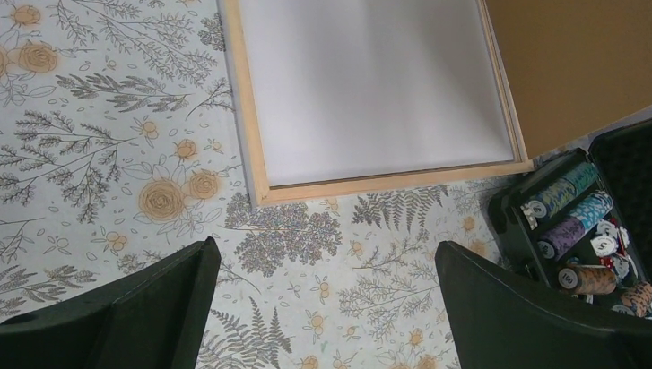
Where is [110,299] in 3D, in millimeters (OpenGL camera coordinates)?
(-48, -26, -86)

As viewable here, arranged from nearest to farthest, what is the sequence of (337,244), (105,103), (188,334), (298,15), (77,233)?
(188,334), (77,233), (105,103), (337,244), (298,15)

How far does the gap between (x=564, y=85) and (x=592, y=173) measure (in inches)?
5.96

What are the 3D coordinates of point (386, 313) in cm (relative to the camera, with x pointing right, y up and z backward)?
(7.0, -15.0, -44.2)

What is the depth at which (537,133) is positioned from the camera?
56.8 cm

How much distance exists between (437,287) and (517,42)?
384 millimetres

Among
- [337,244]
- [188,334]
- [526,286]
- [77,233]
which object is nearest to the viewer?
[526,286]

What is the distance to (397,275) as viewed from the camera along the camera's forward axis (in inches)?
18.06

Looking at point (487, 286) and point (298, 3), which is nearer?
point (487, 286)

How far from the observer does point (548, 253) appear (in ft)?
1.650

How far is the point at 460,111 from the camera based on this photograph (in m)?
0.561

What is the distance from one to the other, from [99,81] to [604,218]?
684mm

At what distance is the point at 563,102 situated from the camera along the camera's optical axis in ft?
1.710

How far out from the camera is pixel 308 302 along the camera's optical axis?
15.91 inches

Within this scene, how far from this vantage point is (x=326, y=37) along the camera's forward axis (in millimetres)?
481

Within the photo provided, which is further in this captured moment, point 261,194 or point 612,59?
point 612,59

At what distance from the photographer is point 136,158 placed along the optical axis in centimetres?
35.8

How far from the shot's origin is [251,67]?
0.428 meters

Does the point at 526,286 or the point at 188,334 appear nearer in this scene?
the point at 526,286

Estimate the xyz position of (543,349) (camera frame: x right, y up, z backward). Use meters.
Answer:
(0.042, -0.032, -0.073)

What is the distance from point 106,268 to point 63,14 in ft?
0.766

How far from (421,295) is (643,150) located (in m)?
0.404

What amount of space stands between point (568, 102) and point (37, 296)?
627 mm
